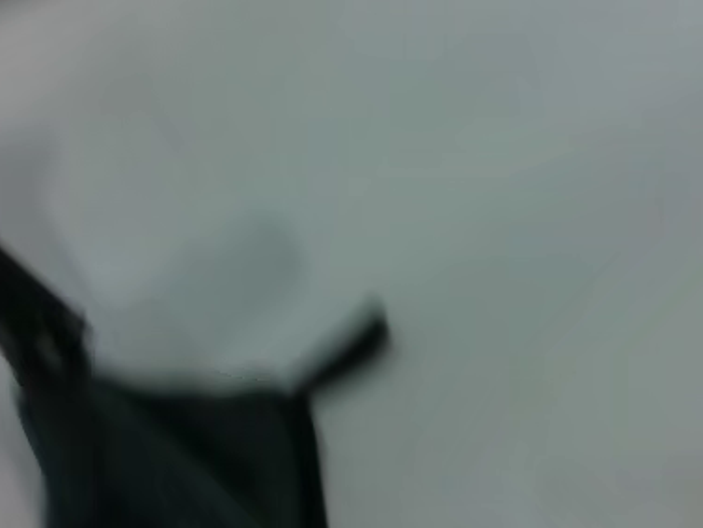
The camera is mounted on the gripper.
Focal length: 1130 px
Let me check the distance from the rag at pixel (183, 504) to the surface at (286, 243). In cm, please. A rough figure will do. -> 16 centimeters.
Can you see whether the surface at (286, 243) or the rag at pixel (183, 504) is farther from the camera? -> The surface at (286, 243).
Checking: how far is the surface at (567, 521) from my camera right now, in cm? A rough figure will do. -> 35 centimeters.
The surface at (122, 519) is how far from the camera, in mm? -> 363 millimeters.
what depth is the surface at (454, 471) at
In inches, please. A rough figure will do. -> 15 inches.
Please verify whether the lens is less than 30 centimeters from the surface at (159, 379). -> No.
